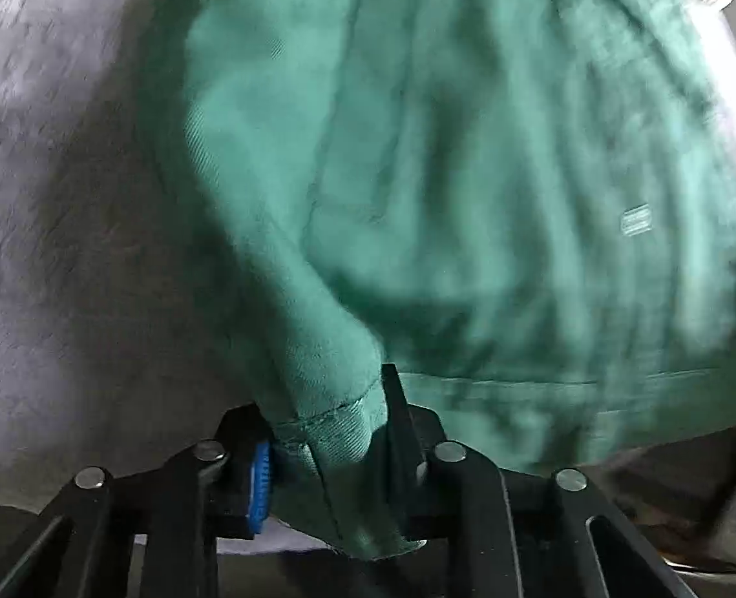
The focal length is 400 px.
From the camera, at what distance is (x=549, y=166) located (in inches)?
5.66

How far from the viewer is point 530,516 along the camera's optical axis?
0.068 m

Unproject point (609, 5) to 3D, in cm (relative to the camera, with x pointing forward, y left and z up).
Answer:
(16.3, -16.1, 17.9)

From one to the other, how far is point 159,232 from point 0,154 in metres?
0.072

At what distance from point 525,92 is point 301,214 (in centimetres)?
10.7

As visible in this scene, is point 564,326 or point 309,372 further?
point 564,326

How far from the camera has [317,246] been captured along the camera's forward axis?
0.392 feet

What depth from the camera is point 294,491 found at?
88mm

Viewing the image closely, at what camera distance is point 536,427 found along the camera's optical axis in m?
0.151

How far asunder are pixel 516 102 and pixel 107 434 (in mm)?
198

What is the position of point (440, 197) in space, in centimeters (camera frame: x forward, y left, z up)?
(12.9, -2.5, 3.4)

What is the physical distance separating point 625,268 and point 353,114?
14.3 cm

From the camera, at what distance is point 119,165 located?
0.350 feet

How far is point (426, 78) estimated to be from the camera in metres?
0.127

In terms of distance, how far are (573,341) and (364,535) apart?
0.378 feet

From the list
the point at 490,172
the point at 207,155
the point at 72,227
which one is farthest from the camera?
the point at 490,172

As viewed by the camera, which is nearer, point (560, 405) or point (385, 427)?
point (385, 427)

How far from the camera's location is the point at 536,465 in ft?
0.501

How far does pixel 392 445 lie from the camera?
8.4cm

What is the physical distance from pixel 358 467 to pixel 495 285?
0.268 ft

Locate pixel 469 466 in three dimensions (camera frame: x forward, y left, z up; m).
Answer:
(0.073, -0.021, -0.034)

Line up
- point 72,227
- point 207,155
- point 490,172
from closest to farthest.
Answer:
point 207,155 < point 72,227 < point 490,172

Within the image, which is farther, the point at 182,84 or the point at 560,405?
the point at 560,405
